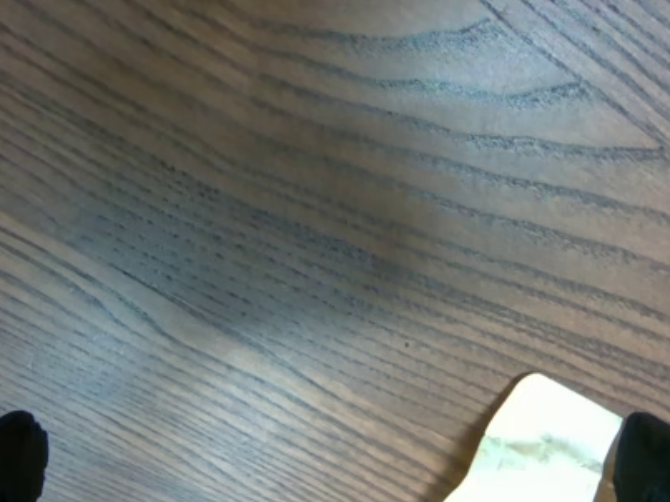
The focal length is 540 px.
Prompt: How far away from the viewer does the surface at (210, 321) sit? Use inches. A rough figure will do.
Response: about 7 in

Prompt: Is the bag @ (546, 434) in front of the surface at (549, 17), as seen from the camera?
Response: no

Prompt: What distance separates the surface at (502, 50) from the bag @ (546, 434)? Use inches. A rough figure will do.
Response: about 5 in

